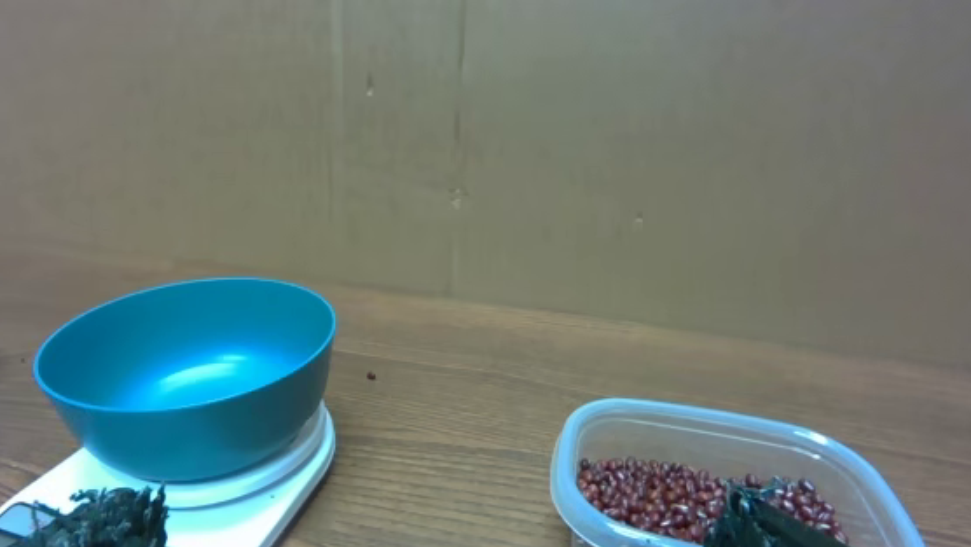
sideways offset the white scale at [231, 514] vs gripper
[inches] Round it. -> Measured sideways from the fingers, the position of the white scale at [231, 514] is 5 in to the left.
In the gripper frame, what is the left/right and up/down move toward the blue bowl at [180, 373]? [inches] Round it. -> To line the gripper up with the blue bowl at [180, 373] in its own frame, it should move 7 in to the left and 5 in down.
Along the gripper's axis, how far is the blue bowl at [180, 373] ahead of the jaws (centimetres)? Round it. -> In the pointing direction, the distance still to close between the jaws and the blue bowl at [180, 373] is 27 cm.
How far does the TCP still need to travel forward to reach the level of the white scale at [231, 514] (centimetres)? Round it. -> The forward distance from the fingertips along the tool axis to the white scale at [231, 514] is 16 cm.
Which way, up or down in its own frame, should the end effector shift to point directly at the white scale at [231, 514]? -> To aim directly at the white scale at [231, 514], the end effector must shift, in its own frame, down.
